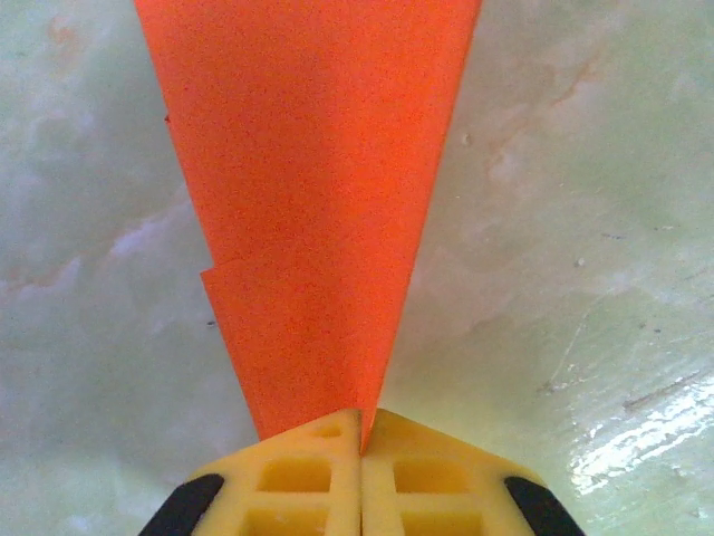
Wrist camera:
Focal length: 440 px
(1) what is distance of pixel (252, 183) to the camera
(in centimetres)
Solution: 10.4 cm.
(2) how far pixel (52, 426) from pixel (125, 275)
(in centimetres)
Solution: 4.5 cm.
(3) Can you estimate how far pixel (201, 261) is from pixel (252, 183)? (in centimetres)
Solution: 2.3 cm.
